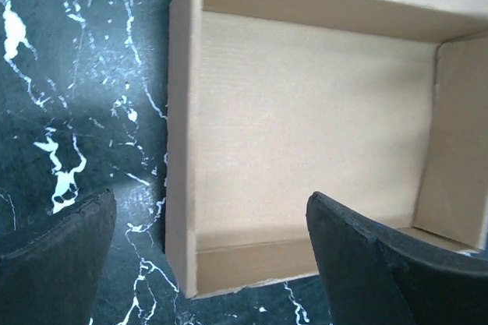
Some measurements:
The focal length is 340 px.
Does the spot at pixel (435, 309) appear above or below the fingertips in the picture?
below
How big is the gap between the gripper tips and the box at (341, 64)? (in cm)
19.3
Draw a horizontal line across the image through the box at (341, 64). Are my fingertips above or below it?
below
